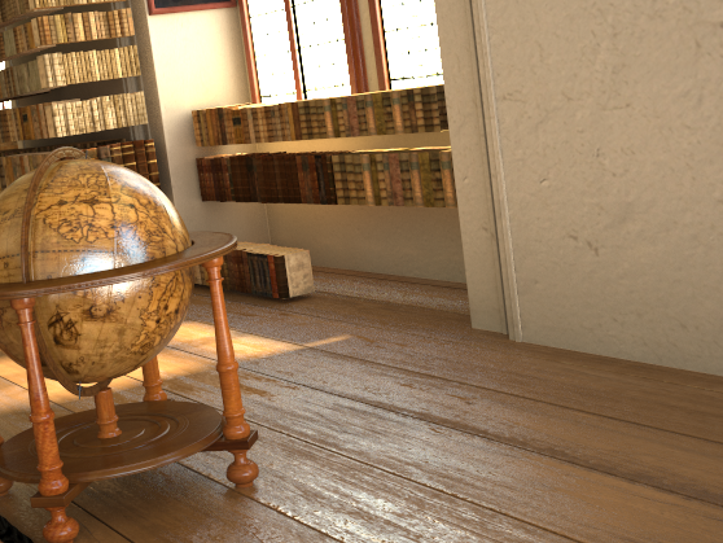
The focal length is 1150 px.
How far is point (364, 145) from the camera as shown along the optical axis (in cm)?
903

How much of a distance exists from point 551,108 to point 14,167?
617cm

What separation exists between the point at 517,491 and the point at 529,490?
0.04 metres

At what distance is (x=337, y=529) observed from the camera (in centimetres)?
409

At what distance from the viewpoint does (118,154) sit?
955cm

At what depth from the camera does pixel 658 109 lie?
5.38m

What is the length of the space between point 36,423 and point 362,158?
425 centimetres

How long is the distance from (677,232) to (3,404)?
12.2 feet

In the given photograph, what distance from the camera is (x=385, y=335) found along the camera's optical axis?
701cm

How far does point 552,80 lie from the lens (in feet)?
19.3

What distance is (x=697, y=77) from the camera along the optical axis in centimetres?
517

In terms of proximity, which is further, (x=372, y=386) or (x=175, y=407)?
(x=372, y=386)

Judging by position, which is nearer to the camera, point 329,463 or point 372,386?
point 329,463

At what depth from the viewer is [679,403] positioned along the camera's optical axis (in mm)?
5068

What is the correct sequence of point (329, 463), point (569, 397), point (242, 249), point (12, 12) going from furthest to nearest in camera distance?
point (12, 12) → point (242, 249) → point (569, 397) → point (329, 463)

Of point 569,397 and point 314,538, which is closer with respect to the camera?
point 314,538

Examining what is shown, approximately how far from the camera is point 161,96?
32.2 ft

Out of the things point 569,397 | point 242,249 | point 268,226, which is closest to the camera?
point 569,397

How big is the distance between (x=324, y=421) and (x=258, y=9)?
5444 mm

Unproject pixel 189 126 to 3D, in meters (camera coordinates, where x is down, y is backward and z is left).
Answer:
(-1.28, -9.99, 1.51)

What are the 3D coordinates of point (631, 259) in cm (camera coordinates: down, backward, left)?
(-6, -569, -129)

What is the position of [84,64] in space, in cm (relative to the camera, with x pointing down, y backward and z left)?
(-174, -941, 231)

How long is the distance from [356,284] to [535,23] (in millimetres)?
3370
